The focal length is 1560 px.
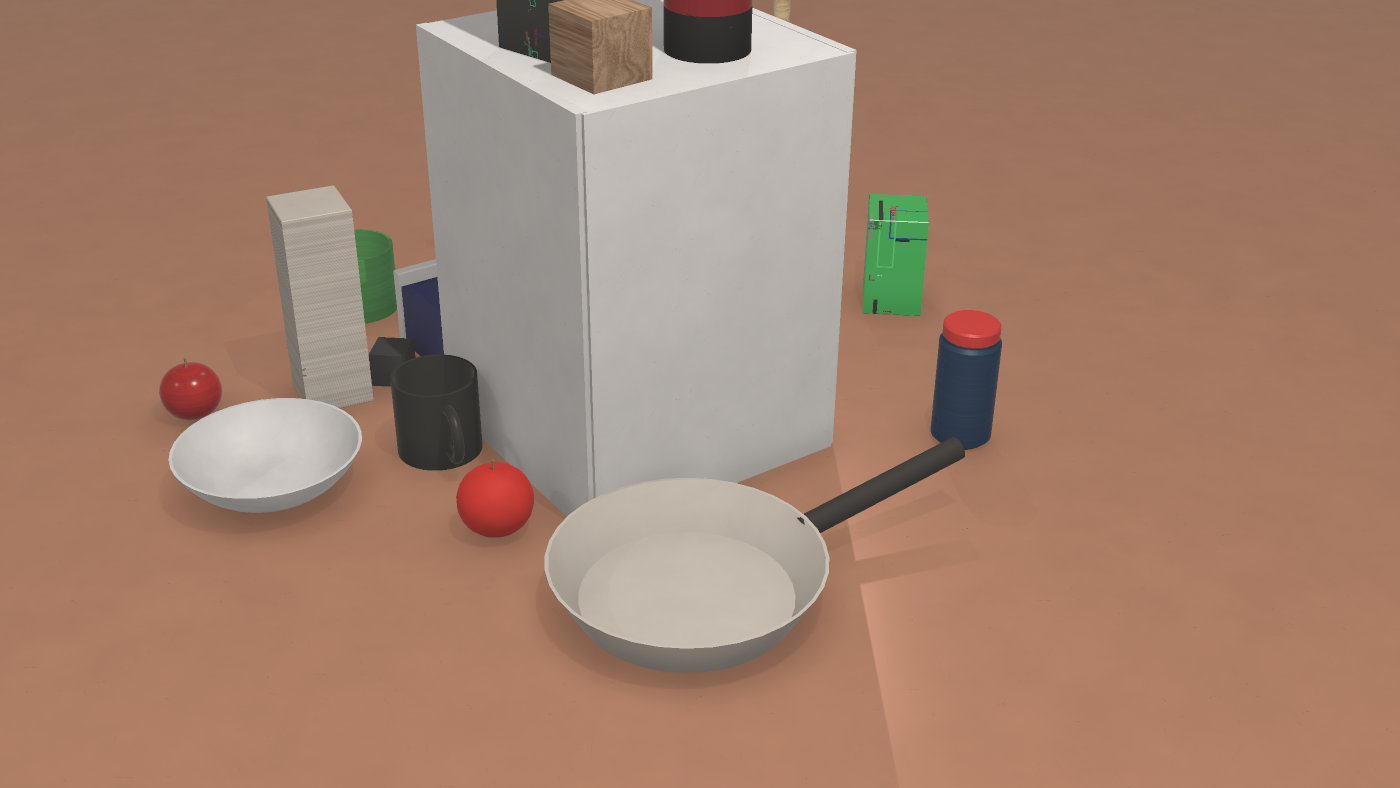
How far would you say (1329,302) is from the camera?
1831mm

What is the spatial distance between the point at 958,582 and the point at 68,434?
0.888 metres

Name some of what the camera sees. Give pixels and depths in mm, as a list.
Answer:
- cube (601, 43): 1234 mm
- mug (436, 418): 1477 mm

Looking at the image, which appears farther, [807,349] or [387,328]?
[387,328]

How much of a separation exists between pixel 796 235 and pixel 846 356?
0.334m

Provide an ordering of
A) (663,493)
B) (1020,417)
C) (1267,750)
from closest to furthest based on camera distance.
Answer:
(1267,750)
(663,493)
(1020,417)

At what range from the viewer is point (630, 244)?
129.1 centimetres

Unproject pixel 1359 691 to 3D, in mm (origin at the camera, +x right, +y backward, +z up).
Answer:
(525, -1241, -237)

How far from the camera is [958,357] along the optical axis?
1.491m

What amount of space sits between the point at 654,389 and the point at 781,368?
14.5cm

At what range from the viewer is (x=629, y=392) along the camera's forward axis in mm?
1361

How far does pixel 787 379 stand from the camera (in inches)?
57.95

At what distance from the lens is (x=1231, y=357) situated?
171.4 centimetres

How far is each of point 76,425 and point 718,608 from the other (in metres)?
0.708

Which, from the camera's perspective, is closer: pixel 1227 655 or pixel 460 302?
pixel 1227 655

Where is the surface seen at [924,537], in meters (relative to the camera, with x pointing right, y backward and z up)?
(0.204, -1.417, -0.131)

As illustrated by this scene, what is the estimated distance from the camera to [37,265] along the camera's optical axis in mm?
1888

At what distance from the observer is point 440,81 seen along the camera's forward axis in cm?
139.5
